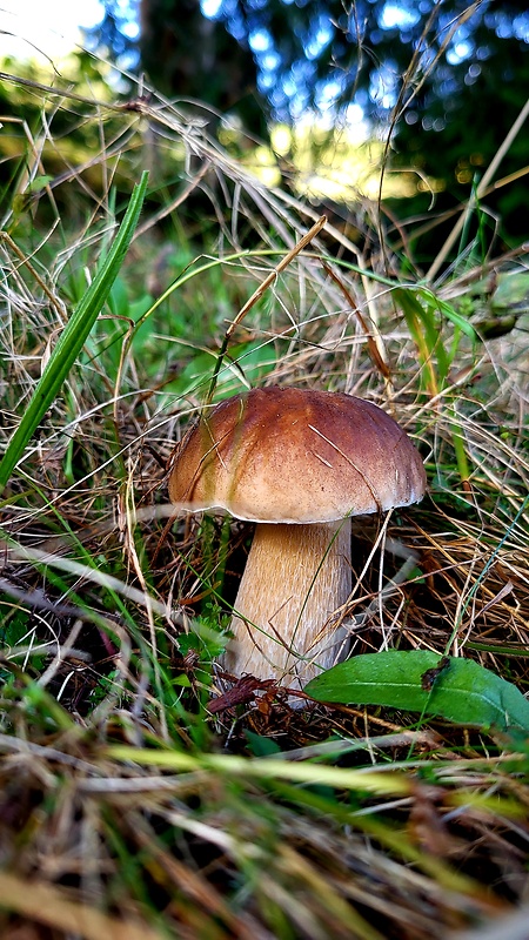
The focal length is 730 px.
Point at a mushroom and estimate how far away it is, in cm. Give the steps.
Location: (294, 514)
Opposite edges: (280, 683), (303, 391)
Apparent size = √((303 − 280)² + (683 − 391)²) = 293 px
Physical size ≈ 9.6 cm
Depth = focal length × physical size / apparent size = 730 × 9.6 / 293 = 23.9 cm
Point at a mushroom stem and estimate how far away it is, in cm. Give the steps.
Location: (292, 602)
Opposite edges: (269, 677), (315, 523)
Apparent size = √((315 − 269)² + (677 − 523)²) = 161 px
Physical size ≈ 5.8 cm
Depth = focal length × physical size / apparent size = 730 × 5.8 / 161 = 26.3 cm
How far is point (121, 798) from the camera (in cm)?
14.5
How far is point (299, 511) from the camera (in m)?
0.221
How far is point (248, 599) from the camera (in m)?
0.266
